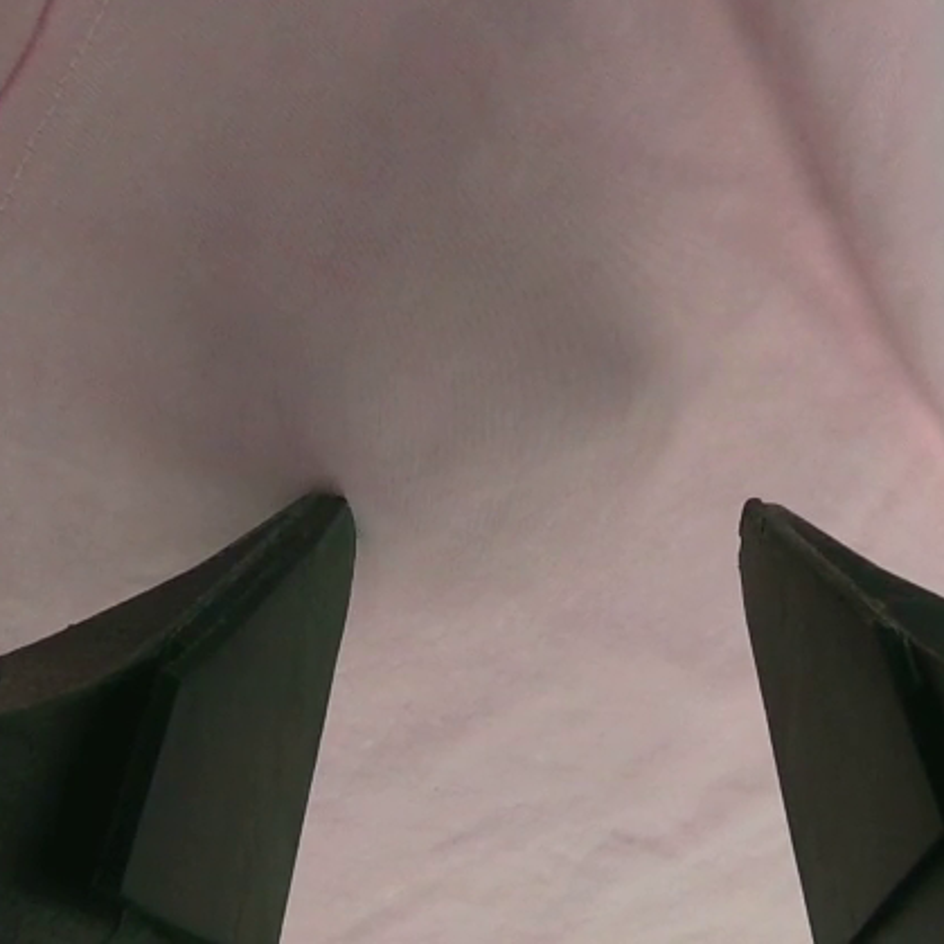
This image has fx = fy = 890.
**Question:** tool tip to the cloth near (553, 212), distance please
Measure in cm. No need to be exact.
**Answer:** 5 centimeters

